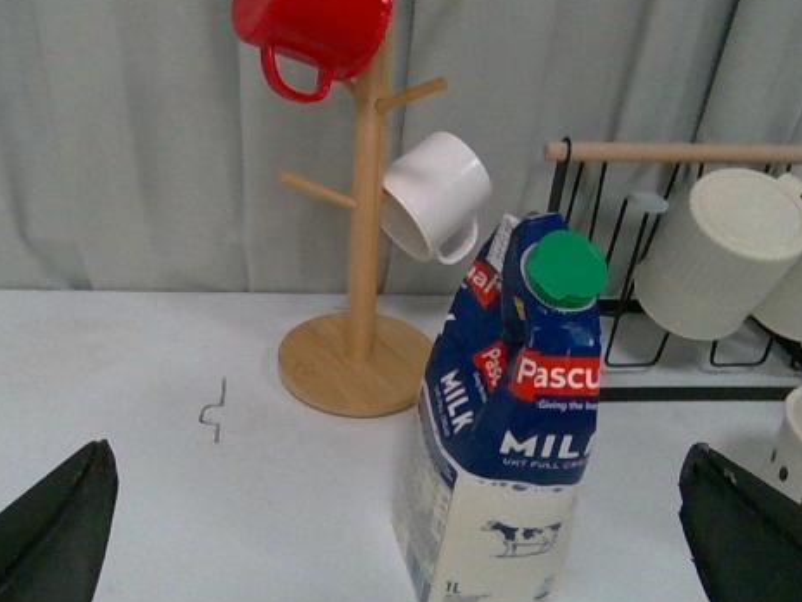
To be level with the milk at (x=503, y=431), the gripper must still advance 14 cm.
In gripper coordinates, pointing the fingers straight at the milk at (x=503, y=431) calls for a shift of 7 cm to the right and 12 cm down.
